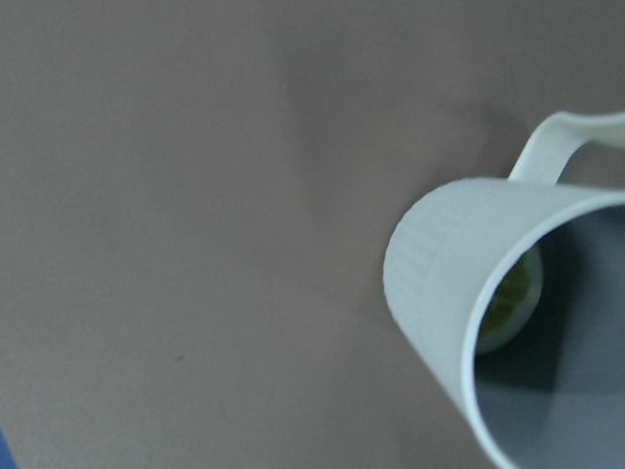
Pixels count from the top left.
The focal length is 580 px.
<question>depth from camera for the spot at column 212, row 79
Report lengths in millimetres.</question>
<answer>about 224 millimeters</answer>
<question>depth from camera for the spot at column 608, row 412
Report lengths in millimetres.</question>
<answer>about 192 millimeters</answer>
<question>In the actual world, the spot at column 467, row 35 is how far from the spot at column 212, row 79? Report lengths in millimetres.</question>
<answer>about 103 millimeters</answer>
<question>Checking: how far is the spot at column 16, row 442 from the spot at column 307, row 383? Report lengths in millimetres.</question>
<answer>about 123 millimeters</answer>
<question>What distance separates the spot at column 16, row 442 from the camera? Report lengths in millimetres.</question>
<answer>about 237 millimeters</answer>
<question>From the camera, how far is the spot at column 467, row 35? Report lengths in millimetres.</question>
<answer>about 234 millimeters</answer>
